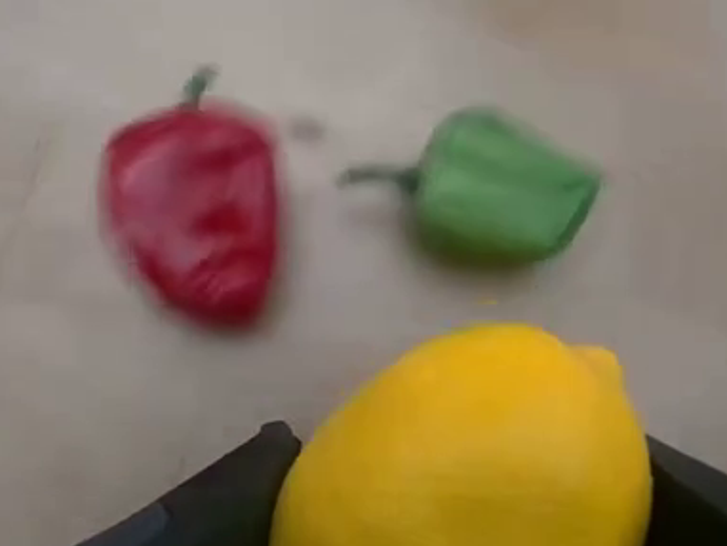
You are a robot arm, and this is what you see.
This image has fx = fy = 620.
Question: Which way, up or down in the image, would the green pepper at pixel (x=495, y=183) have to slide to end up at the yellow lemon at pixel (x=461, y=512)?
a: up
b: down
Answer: b

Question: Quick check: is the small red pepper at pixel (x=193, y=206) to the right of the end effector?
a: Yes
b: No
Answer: b

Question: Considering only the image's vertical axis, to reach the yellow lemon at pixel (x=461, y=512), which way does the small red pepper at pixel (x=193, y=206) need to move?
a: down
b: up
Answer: a

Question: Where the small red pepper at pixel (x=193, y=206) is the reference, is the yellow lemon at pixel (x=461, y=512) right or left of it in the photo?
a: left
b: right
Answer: b

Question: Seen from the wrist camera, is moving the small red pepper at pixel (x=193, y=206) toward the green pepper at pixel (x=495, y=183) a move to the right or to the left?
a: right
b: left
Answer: a

